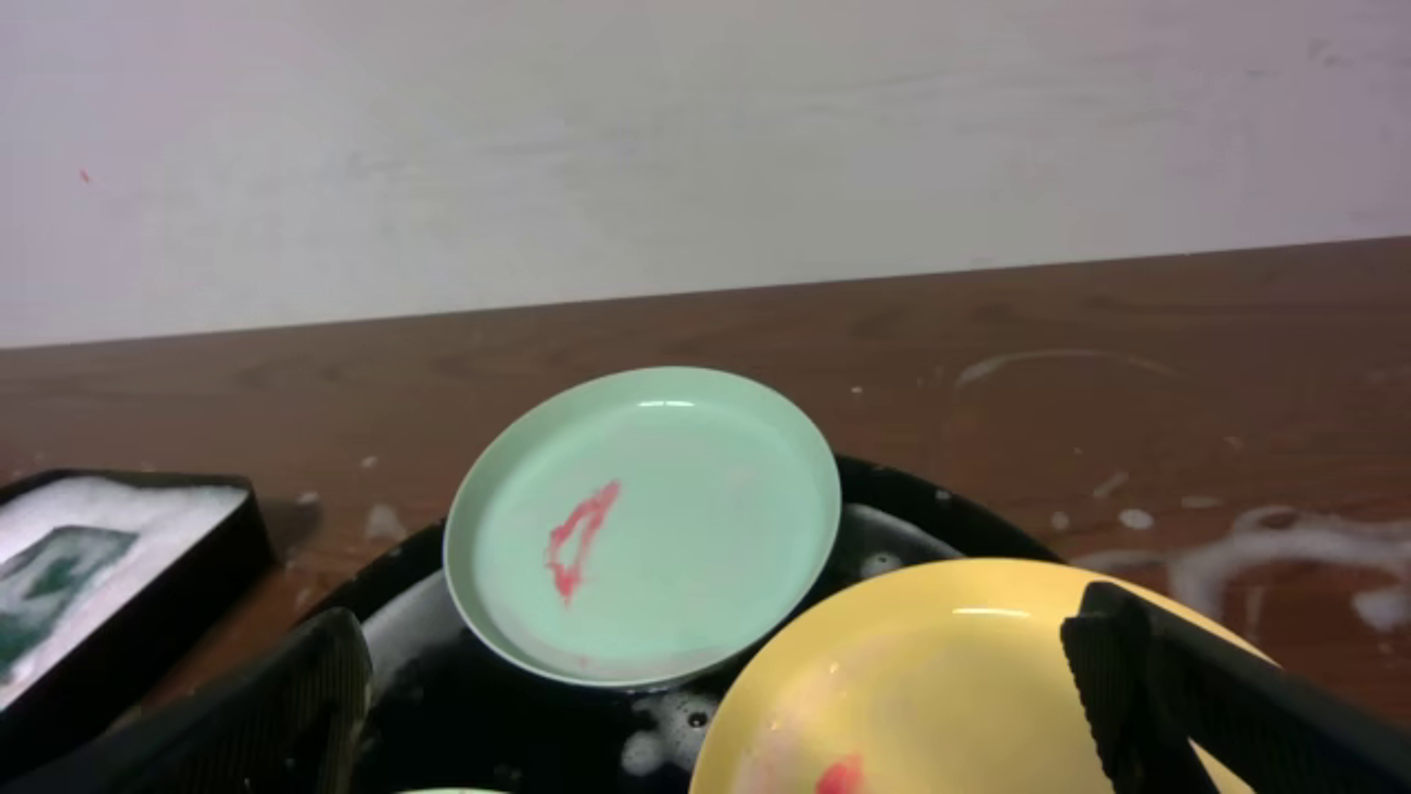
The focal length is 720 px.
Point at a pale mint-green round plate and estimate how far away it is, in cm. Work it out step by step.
Position in the image: (644, 519)
Edge pixels: (453, 590), (834, 464)
Span in pixels = √((834 - 453)² + (590 - 464)²) = 401 px
Actual span ≈ 18.3 cm
Distance = focal length · actual span / span in pixels = 720 · 18.3 / 401 = 32.9 cm
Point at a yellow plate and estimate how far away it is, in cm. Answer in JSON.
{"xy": [909, 693], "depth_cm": 26.0}
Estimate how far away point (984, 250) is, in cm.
57.8
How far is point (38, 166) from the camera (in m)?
0.654
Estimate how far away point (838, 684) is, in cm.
26.5
